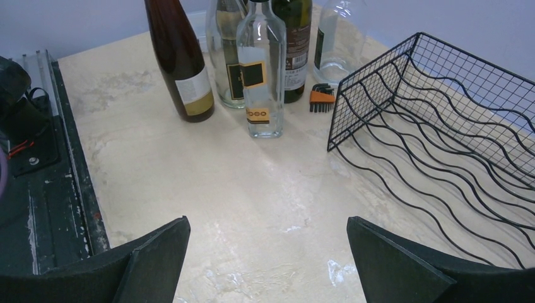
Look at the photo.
The side of the gripper that the gold-and-dark label at (257, 113) is on is the left.
The TCP must translate sideways to align with the bottle at (175, 43), by 14 centimetres to the left.
The axial distance from the jaws to the white label at (194, 88) is 34 centimetres.
Relative to the gripper, the white label at (194, 88) is on the left.
Counting only the direction the gripper points, the bottle at (175, 43) is ahead of the jaw tips by 33 centimetres.
Looking down the gripper's axis, the fingertips are behind the gold-and-dark label at (257, 113) by 30 centimetres.
